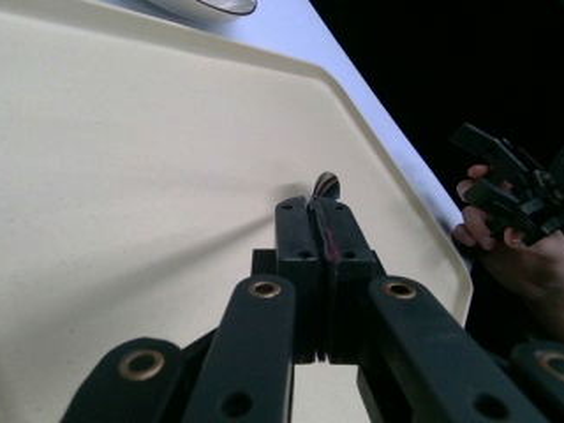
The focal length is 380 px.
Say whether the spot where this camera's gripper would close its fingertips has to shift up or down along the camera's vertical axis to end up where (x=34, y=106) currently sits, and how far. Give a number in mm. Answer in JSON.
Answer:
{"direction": "up", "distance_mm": 46}

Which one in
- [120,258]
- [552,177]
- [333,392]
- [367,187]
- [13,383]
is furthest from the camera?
[552,177]

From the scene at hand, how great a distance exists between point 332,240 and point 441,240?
324 millimetres

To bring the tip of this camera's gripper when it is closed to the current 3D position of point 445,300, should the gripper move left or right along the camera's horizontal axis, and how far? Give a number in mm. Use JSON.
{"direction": "right", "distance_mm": 134}

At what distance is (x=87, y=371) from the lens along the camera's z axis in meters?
0.108

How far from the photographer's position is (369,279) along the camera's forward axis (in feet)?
0.261

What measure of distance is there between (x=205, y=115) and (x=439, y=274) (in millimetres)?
261

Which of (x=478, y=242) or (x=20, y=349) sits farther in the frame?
(x=478, y=242)

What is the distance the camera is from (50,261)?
11.5 centimetres

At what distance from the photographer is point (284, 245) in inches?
3.44

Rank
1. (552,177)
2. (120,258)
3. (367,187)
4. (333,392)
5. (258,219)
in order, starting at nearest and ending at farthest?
(120,258) → (333,392) → (258,219) → (367,187) → (552,177)

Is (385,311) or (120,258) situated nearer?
(385,311)

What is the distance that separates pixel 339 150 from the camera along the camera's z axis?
339mm

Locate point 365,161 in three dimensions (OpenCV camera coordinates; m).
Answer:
(0.082, -0.049, 0.375)

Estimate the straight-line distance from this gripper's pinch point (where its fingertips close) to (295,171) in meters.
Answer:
0.151

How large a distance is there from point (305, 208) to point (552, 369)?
2.89 inches

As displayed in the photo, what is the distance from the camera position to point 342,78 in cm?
49.5

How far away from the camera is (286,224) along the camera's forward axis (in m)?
0.098

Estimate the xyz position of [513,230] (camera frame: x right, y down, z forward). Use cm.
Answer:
(21.1, 1.7, 35.2)

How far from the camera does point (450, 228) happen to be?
46.3 centimetres

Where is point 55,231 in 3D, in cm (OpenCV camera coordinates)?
(-7.4, 0.7, 12.2)

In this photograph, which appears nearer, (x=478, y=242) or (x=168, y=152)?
(x=168, y=152)

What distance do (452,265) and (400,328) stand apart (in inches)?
13.54

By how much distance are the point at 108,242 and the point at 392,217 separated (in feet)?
0.873

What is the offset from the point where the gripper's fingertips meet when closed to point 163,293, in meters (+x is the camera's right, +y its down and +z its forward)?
(-0.051, 0.024, 0.026)

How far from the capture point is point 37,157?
0.130 metres

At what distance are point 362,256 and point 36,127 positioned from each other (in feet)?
0.416
